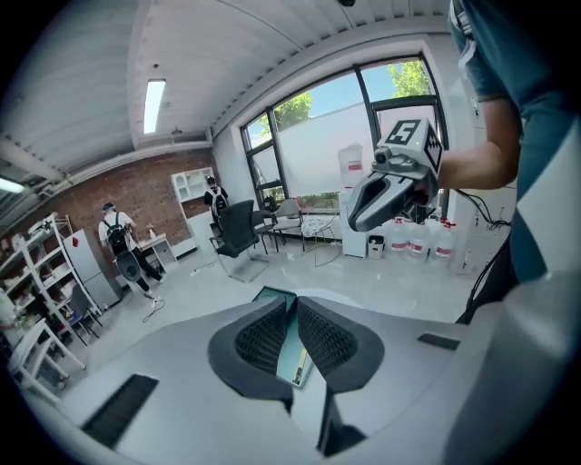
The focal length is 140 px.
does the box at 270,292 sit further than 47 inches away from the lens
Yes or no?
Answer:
No.
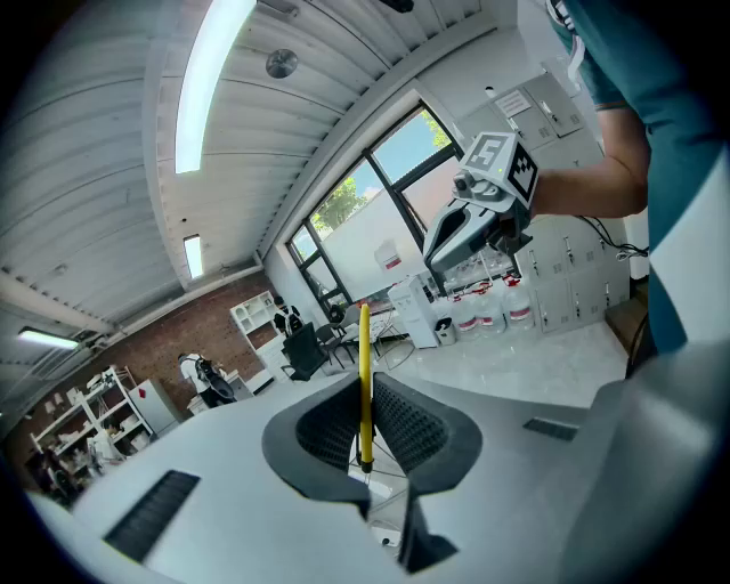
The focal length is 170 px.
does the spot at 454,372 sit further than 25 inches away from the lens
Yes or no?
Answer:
Yes.
